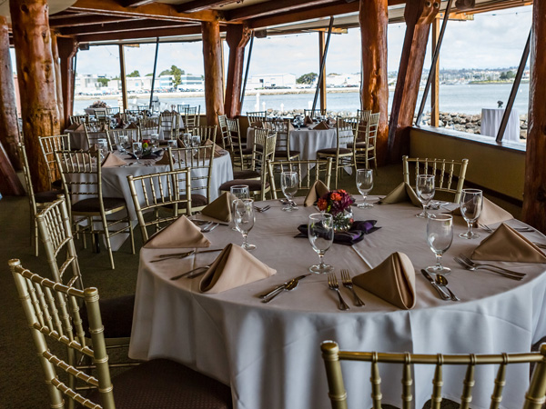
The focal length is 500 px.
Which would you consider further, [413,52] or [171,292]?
[413,52]

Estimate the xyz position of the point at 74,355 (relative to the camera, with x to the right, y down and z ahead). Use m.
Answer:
(-0.78, 0.60, 1.96)

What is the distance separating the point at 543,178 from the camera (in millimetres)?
3789

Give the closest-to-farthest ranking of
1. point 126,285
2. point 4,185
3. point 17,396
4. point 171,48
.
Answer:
1. point 17,396
2. point 126,285
3. point 4,185
4. point 171,48

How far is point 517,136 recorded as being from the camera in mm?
6992

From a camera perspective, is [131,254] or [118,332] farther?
[131,254]

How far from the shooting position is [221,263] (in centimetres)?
170

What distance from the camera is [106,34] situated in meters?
12.6

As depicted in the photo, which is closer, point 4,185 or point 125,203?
point 125,203

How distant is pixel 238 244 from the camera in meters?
2.11

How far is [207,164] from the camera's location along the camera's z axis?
4.56 metres

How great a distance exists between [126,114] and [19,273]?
371 inches

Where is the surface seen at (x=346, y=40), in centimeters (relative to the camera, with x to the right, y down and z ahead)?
(164, -368, 1112)

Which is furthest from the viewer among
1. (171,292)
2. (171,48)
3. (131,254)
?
(171,48)

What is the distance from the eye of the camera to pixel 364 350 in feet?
4.91

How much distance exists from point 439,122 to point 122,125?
18.3 ft

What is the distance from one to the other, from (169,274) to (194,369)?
1.13 feet

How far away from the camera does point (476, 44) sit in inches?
313

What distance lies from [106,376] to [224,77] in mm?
12154

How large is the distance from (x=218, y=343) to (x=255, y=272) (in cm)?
27

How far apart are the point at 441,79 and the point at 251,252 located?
7.46 m

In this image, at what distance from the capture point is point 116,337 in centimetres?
205

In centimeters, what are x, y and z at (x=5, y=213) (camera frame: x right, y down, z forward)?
(-332, 11, 616)
